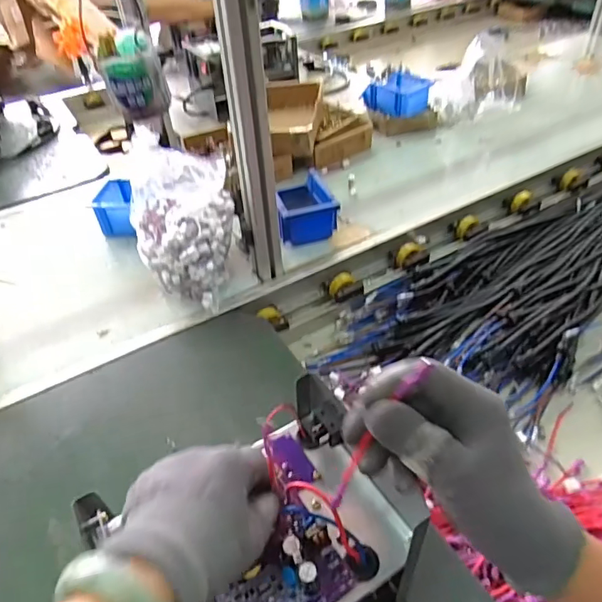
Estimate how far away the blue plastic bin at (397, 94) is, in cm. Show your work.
Edge pixels: (362, 93), (429, 93)
Actual size: about 16.3 cm
Apparent size = 429 - 362 = 67 px
Focal length: about 500 px
Distance = focal length * actual size / apparent size = 500 * 16.3 / 67 = 121.6 cm
